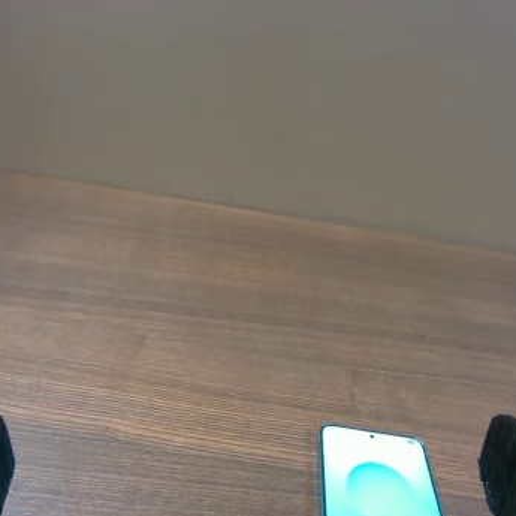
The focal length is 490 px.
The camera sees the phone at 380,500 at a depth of 279 mm.
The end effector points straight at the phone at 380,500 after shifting 75 mm right and 170 mm down.
